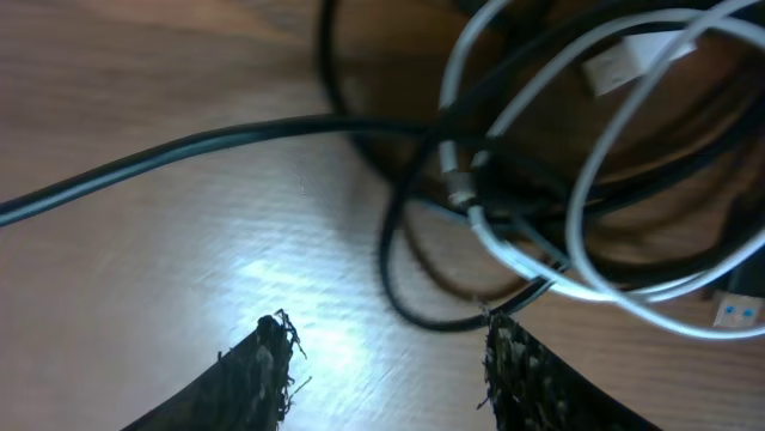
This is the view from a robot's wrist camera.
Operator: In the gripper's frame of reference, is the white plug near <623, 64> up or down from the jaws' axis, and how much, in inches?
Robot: up by 2.5
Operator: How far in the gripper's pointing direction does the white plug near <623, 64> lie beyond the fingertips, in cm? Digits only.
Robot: 6.1
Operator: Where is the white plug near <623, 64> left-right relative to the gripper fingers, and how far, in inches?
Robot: right by 3.1
